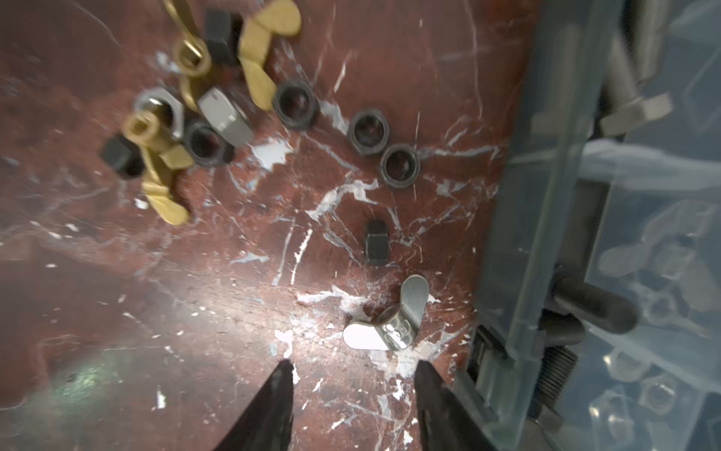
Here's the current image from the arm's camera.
Would an arrow drawn from the gripper pointing away from the grey hex nut at (223, 115) aim to the left or right?
=> right
Assuming x increases rightward, does the grey hex nut at (223, 115) have a smaller x-coordinate than the image's centre pixel?
=> yes
